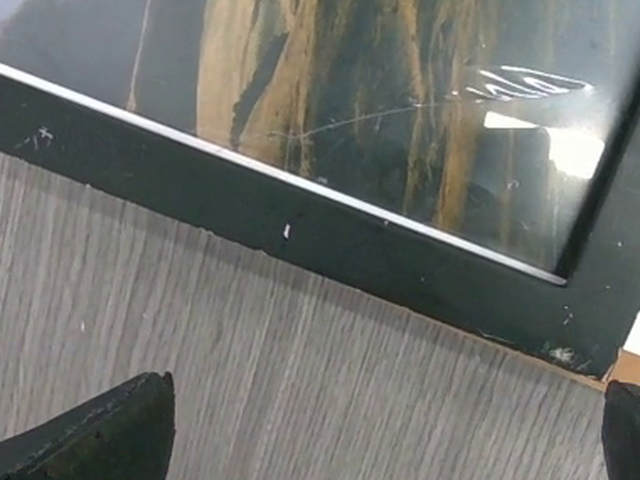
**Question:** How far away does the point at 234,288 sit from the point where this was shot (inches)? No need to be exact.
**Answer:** Around 9 in.

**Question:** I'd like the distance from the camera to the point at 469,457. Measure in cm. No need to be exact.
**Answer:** Around 22 cm.

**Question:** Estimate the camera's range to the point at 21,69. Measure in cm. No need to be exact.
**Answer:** Around 24 cm.

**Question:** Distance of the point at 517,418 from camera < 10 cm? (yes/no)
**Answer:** No.

